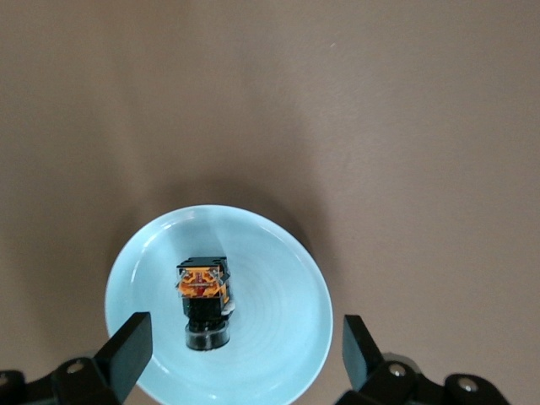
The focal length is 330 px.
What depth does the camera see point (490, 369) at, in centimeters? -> ~26.6 cm
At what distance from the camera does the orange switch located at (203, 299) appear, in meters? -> ~0.241 m
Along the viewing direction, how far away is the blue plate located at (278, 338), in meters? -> ~0.273 m
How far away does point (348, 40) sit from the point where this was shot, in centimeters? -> ~23.8 cm
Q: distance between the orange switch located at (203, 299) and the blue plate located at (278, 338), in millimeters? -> ~77 mm
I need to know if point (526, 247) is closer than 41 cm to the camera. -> yes
